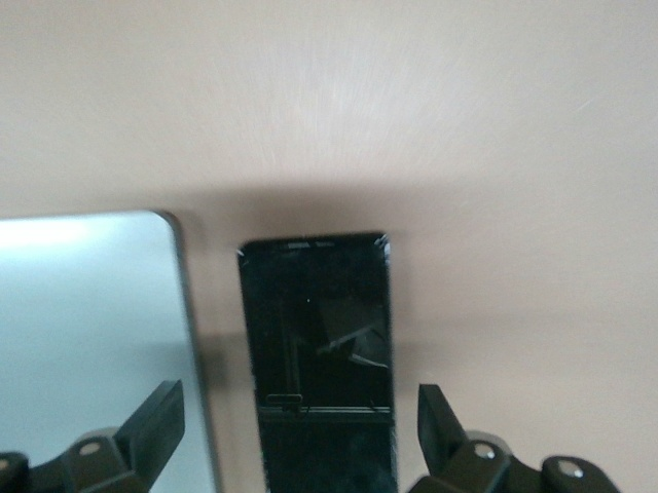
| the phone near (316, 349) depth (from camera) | 8 inches. |
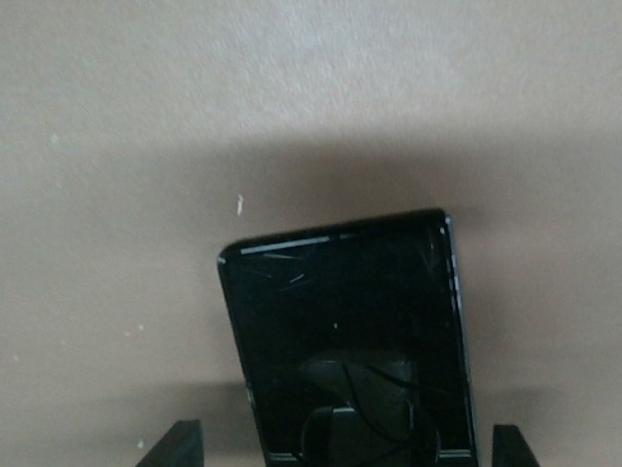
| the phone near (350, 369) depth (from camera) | 6 inches. |
